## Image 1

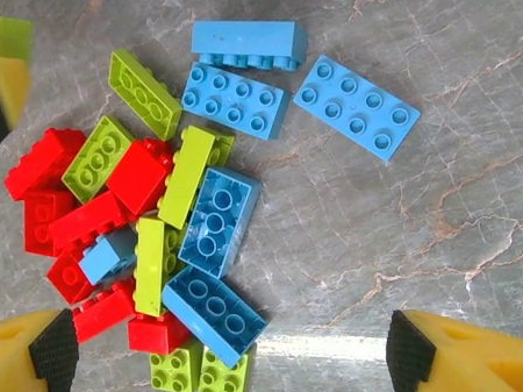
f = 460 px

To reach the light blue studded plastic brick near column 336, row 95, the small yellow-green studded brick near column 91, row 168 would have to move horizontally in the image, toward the right.
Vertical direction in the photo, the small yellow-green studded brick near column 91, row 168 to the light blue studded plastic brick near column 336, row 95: up.
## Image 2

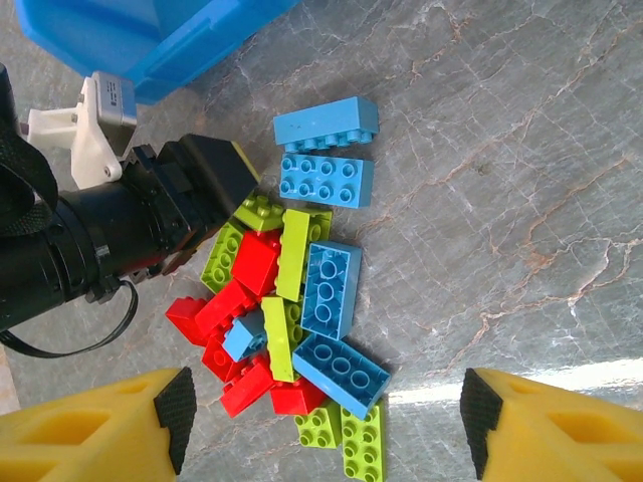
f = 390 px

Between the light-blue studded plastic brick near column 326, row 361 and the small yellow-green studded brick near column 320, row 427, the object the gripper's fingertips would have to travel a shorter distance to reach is the light-blue studded plastic brick.
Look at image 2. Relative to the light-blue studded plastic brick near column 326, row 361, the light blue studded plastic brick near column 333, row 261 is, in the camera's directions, 0 cm to the right, 7 cm up and 1 cm back.
